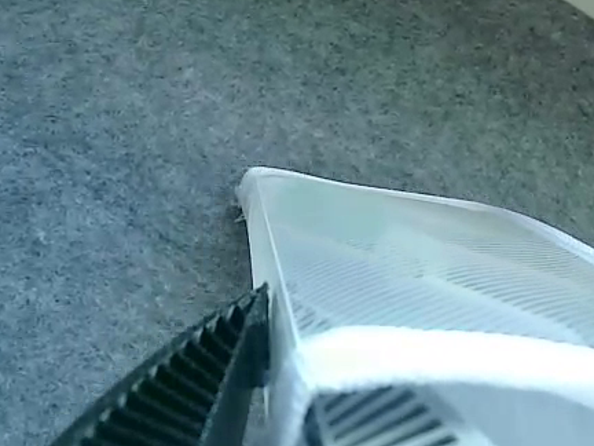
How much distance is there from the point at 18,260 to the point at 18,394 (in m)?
0.06

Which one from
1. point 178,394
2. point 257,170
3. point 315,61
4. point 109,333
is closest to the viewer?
point 178,394

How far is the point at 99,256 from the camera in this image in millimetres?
283

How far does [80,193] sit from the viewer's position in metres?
0.29

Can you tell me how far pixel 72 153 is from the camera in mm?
304

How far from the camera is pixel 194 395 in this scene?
3.96 inches

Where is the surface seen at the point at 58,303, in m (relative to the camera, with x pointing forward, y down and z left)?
(0.268, 0.034, 0.102)

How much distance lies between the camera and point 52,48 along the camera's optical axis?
1.089ft

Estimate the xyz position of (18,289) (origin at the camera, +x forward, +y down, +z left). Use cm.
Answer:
(26.6, 2.8, 11.9)

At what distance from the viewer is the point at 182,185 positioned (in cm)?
31.2

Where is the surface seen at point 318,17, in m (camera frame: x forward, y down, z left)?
(0.398, -0.132, -0.014)

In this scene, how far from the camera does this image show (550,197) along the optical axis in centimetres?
37.1

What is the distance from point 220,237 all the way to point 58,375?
95mm

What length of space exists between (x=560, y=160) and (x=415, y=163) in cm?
10.0

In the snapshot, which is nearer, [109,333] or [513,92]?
[109,333]

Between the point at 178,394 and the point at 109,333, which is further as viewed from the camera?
the point at 109,333

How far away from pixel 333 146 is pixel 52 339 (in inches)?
6.95

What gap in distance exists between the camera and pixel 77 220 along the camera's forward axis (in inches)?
11.35

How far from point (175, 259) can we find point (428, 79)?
0.674 ft

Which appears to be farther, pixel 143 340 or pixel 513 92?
pixel 513 92

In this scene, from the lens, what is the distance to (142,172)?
1.016 feet

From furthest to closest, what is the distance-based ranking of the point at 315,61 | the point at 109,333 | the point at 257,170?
1. the point at 315,61
2. the point at 257,170
3. the point at 109,333

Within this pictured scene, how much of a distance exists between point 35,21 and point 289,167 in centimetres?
16.0
